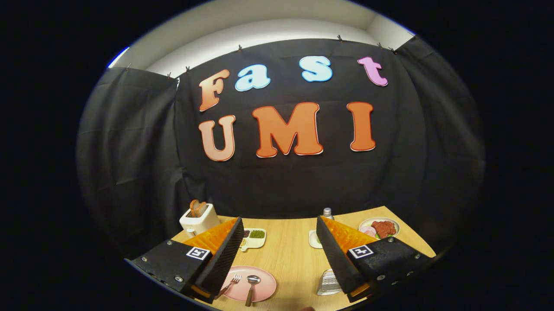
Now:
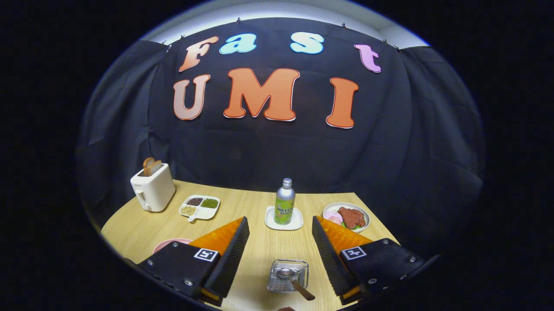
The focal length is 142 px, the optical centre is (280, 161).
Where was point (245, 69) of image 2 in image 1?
[267, 108]
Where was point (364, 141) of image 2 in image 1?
[387, 158]
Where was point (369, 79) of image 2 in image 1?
[380, 94]
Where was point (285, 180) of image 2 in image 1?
[325, 210]
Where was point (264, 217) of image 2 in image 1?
[308, 240]
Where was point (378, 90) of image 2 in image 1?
[390, 103]
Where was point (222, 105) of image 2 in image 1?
[253, 145]
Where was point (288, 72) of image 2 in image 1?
[308, 106]
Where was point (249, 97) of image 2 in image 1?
[277, 136]
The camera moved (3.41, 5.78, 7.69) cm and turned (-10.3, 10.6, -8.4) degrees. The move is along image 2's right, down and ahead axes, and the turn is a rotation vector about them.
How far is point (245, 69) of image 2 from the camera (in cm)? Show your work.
Match in image 1: (267, 108)
Lens distortion: too large to triangulate
Estimated depth ≈ 54.4 cm
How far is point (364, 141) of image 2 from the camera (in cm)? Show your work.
Match in image 1: (387, 158)
Lens distortion: too large to triangulate
Estimated depth ≈ 64.4 cm
